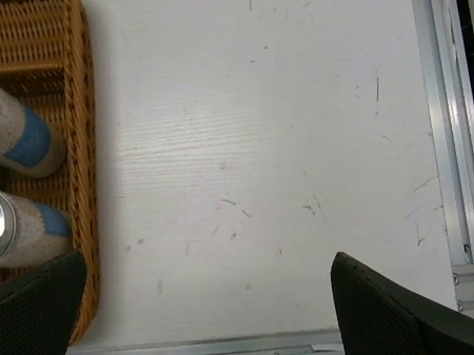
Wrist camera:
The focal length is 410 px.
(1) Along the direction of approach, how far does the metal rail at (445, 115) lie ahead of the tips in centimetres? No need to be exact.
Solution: Projected onto the approach axis, the distance from the fingertips to the metal rail at (445, 115) comes to 31 cm.
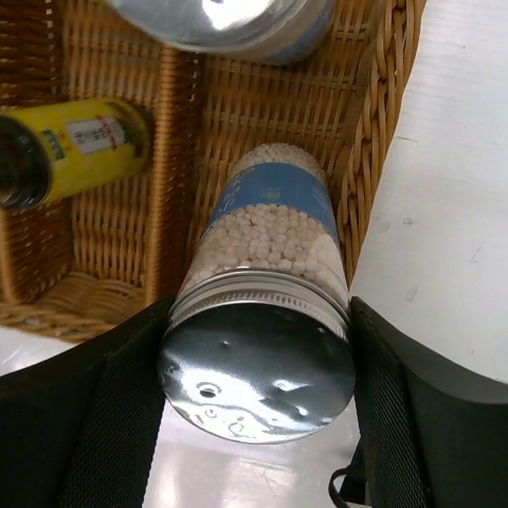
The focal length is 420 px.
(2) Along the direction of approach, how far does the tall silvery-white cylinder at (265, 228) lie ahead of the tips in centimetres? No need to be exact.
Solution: Projected onto the approach axis, the distance from the fingertips to the tall silvery-white cylinder at (265, 228) comes to 1 cm.
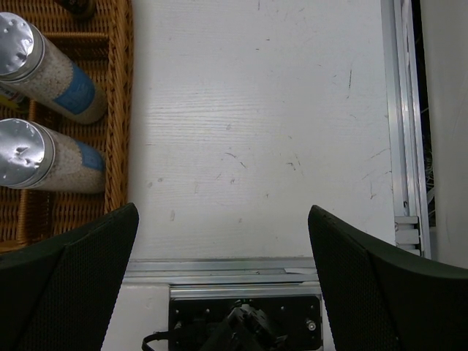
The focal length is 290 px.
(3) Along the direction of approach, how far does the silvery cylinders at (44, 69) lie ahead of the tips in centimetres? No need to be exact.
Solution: Projected onto the approach axis, the distance from the fingertips to the silvery cylinders at (44, 69) comes to 16 cm.
